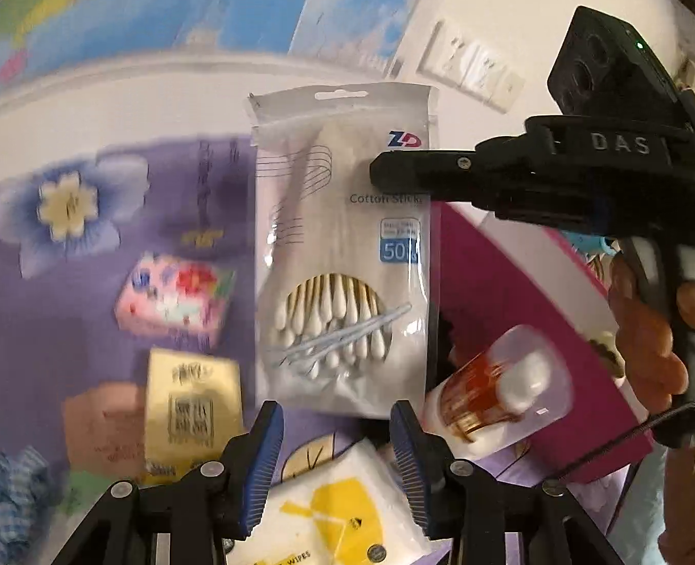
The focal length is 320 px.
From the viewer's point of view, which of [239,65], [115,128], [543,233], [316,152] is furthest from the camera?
[543,233]

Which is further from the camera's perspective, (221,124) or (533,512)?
(221,124)

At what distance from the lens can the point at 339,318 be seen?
13.2 cm

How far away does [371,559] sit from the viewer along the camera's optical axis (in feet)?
0.38

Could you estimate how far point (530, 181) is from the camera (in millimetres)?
87

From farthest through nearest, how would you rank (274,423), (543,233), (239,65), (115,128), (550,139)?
(543,233) > (239,65) > (115,128) > (274,423) > (550,139)

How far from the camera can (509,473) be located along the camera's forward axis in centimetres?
18.9

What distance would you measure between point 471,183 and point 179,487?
0.426 ft

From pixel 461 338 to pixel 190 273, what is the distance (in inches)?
8.71

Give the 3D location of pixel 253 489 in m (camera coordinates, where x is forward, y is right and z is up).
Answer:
(0.068, -0.025, -0.054)

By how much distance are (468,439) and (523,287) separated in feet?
0.44

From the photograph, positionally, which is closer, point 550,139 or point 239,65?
point 550,139

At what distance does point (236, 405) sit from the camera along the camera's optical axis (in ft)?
0.48

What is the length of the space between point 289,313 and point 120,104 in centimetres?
26.3

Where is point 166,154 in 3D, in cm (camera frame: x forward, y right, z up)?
(24.7, -16.7, 12.7)

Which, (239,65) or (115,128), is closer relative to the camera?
(115,128)

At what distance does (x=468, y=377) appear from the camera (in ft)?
0.40

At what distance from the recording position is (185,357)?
0.15m

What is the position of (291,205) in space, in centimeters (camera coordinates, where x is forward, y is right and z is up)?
(14.1, -2.5, 3.6)

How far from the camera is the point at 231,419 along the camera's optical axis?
14.0 cm

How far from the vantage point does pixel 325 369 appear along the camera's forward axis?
0.13 meters

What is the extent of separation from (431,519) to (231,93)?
1.138ft

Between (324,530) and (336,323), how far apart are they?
0.353 feet
